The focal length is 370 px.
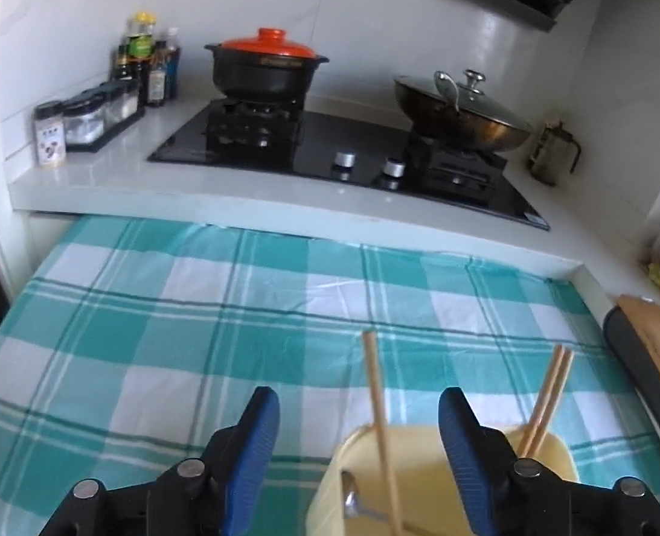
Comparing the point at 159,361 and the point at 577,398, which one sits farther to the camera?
the point at 577,398

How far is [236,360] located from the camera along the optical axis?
0.354m

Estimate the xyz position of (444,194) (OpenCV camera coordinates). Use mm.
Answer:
(204, -136, 643)

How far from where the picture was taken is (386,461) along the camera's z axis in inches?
7.34

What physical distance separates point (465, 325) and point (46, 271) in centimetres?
56.4

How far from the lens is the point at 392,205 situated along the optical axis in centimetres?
57.0

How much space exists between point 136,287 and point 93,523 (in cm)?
39.6

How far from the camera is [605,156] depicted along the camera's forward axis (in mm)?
748

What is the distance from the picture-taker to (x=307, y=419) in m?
0.317

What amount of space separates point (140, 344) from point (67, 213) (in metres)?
0.324

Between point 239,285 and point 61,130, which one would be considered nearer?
point 239,285

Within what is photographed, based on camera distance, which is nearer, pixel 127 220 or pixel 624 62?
pixel 127 220

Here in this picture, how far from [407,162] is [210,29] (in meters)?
0.645

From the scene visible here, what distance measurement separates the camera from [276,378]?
34.7 centimetres

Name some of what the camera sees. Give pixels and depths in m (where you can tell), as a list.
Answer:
- stove [346, 155]: 0.610 m
- single chopstick [386, 469]: 0.186 m
- checked cloth [165, 336]: 0.359 m
- metal spoon [353, 498]
- pale yellow holder [452, 471]

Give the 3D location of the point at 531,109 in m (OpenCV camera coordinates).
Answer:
(0.600, -0.500, 0.946)

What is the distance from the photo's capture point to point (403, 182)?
0.642m

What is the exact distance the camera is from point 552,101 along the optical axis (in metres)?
0.922
